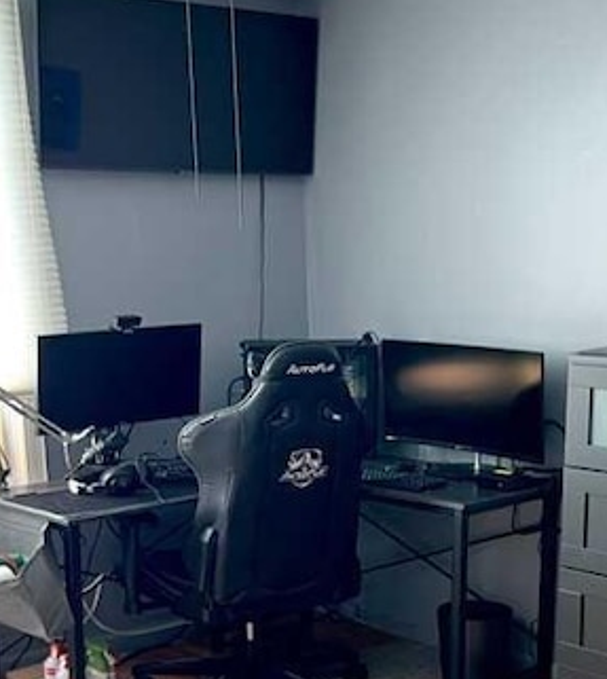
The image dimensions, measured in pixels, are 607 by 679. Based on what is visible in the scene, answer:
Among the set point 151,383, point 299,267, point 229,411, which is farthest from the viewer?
point 299,267

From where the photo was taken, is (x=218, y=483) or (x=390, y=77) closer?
(x=218, y=483)

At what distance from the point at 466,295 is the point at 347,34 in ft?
3.58

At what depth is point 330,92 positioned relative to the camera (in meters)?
4.82

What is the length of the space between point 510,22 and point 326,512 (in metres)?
1.69

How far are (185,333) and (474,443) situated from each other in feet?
3.39

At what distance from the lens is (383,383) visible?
4378 millimetres

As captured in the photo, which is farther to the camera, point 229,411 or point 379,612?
point 379,612

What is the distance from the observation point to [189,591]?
3809 mm

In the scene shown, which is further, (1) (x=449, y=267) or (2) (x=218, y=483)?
(1) (x=449, y=267)

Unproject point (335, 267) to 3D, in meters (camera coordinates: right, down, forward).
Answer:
(0.12, -0.27, 4.87)

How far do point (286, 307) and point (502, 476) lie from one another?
4.27 ft

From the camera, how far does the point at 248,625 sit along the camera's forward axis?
12.7ft

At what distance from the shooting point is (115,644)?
4.44m

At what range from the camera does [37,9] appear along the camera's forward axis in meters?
4.25

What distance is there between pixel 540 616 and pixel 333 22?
2.30m

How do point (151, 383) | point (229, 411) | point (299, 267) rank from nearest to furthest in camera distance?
1. point (229, 411)
2. point (151, 383)
3. point (299, 267)

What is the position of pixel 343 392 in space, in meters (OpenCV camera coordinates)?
(0.12, 0.16, 3.68)

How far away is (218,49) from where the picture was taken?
183 inches

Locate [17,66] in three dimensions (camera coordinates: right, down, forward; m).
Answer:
(-0.90, -0.86, 4.22)

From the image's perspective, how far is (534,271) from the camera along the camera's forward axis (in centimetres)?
412

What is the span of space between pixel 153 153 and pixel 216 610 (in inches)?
66.2

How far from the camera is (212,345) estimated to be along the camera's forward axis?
15.6 ft
